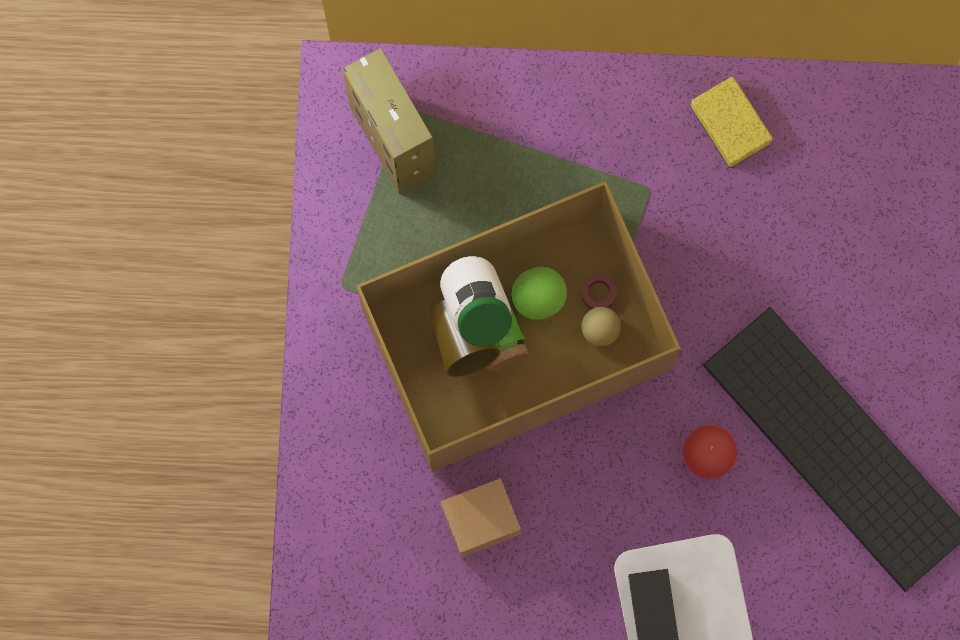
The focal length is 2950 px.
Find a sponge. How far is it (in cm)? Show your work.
Pixel: (731, 122)
Opposite edges: (710, 89), (752, 155)
Apparent span = √((752 − 710)² + (155 − 89)²) = 78 px
Real span ≈ 11.5 cm
Depth = focal length × real span / apparent span = 2950 × 11.5 / 78 = 434.9 cm
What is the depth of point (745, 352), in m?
4.258
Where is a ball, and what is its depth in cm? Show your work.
Pixel: (601, 326)
Opposite edges: (582, 326), (620, 326)
Apparent span = 620 − 582 = 38 px
Real span ≈ 5.4 cm
Depth = focal length × real span / apparent span = 2950 × 5.4 / 38 = 419.2 cm
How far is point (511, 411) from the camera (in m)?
4.253
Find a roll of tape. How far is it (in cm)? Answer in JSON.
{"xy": [604, 281], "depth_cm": 426.8}
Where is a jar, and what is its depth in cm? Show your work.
Pixel: (476, 301)
Opposite edges: (459, 259), (493, 343)
Apparent span = √((493 − 459)² + (343 − 259)²) = 91 px
Real span ≈ 13.3 cm
Depth = focal length × real span / apparent span = 2950 × 13.3 / 91 = 431.2 cm
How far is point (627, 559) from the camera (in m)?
4.062
